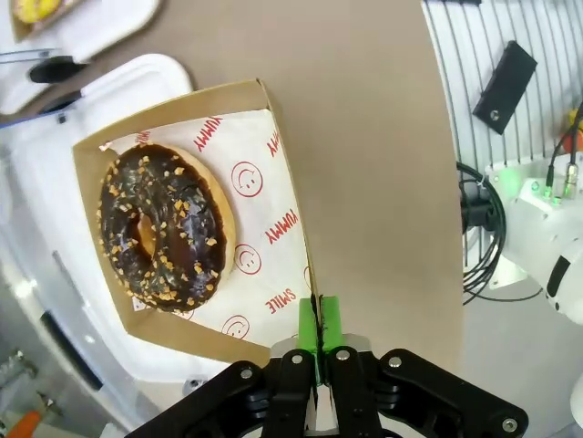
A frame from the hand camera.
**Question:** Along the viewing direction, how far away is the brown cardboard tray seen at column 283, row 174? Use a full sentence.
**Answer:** The estimated depth of the brown cardboard tray seen at column 283, row 174 from the camera is 14.9 cm.

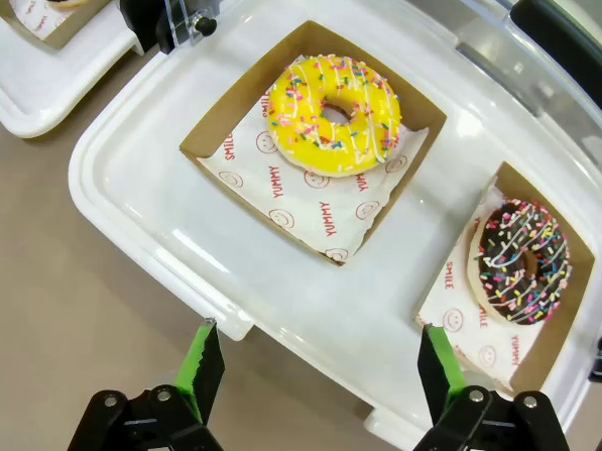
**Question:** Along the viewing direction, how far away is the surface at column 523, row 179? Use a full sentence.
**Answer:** The estimated depth of the surface at column 523, row 179 from the camera is 23.4 cm.

